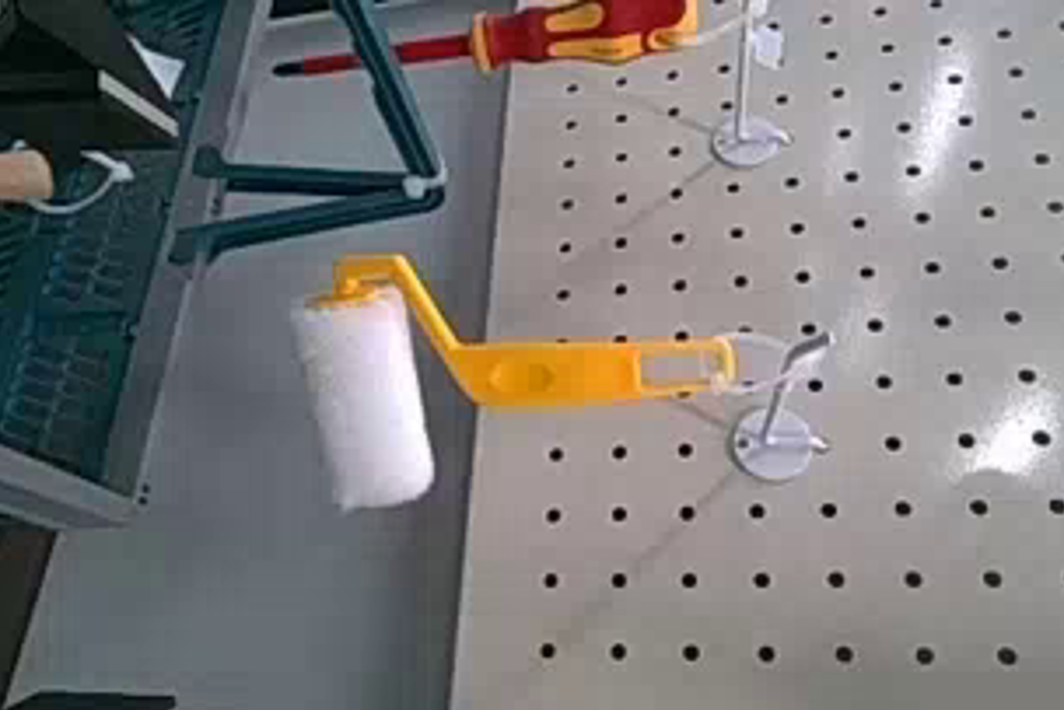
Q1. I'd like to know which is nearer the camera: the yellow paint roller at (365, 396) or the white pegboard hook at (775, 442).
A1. The yellow paint roller.

